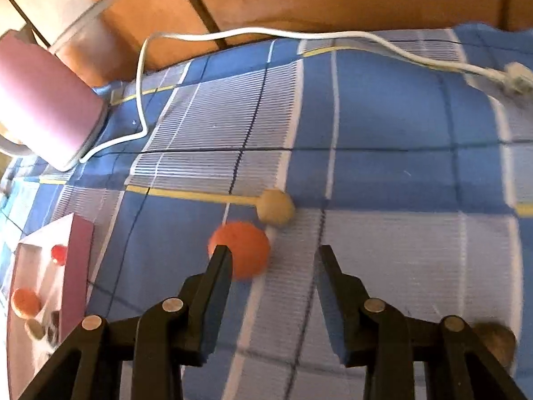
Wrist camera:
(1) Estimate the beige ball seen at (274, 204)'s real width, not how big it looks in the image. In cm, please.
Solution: About 2.7 cm.
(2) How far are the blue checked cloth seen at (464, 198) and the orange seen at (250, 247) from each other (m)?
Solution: ~0.144 m
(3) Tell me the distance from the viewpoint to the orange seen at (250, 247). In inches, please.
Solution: The orange seen at (250, 247) sits about 6.4 in away.
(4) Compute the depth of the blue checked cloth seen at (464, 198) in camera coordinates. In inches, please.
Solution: Roughly 6.0 in.
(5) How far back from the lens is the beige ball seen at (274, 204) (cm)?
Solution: It's about 18.2 cm away.
